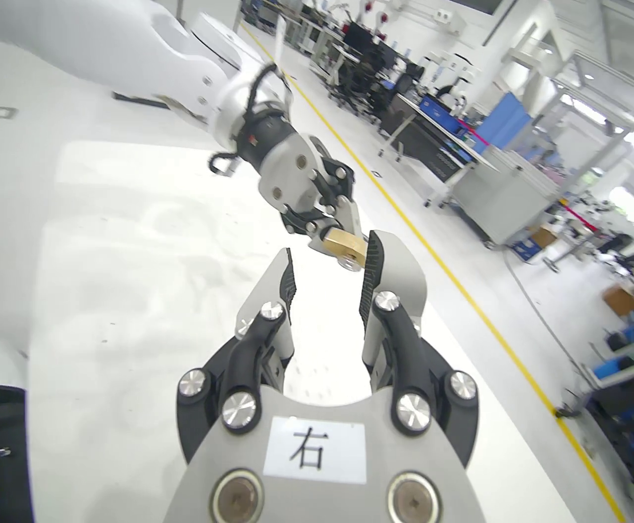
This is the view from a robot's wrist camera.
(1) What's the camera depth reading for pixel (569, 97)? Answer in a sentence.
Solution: I'd estimate 225 cm.
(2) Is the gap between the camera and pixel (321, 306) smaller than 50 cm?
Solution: yes
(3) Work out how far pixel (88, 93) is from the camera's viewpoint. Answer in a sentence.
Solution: I'd say 158 cm.
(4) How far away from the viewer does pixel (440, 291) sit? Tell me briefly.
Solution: Maybe 189 cm.
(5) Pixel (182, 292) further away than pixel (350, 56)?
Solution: no
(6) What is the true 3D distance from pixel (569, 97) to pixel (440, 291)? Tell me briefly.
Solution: 257 cm
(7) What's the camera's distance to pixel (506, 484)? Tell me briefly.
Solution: 31 cm, roughly.
